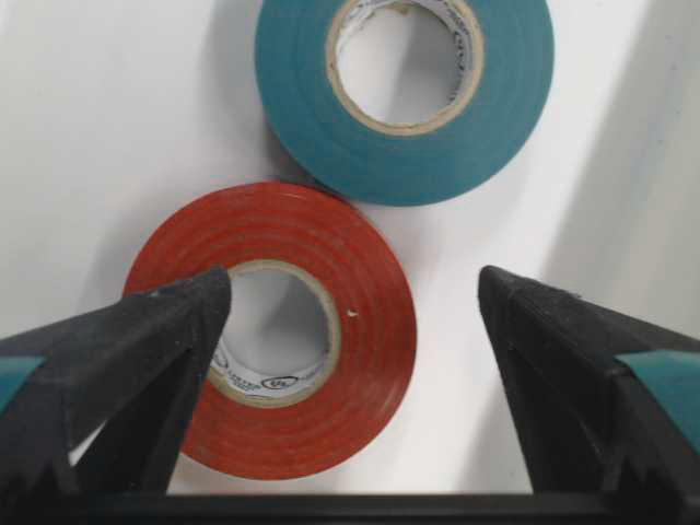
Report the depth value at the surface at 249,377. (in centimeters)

18.6 centimeters

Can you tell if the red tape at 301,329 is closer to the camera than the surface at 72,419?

no

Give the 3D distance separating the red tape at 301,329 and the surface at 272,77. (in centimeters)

6.8 centimeters

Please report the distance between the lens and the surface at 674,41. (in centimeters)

18.3 centimeters

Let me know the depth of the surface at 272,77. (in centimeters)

16.5 centimeters

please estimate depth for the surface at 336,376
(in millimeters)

171 millimeters

